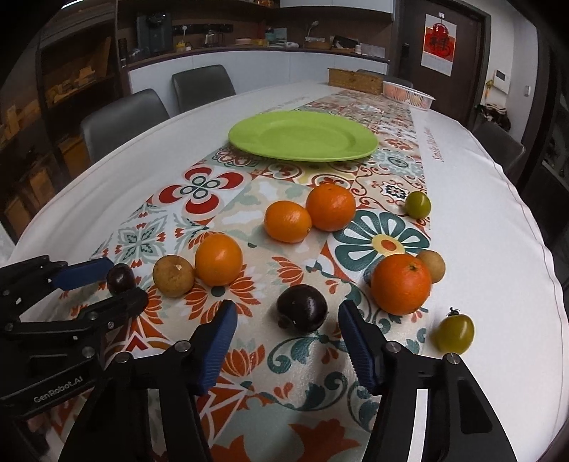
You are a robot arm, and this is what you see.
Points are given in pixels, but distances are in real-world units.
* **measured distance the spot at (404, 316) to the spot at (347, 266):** 6 cm
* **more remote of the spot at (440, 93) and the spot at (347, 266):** the spot at (440, 93)
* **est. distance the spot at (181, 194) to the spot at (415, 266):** 23 cm
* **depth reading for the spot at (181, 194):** 21 cm
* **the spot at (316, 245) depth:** 17 cm
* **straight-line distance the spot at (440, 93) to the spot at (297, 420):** 260 cm
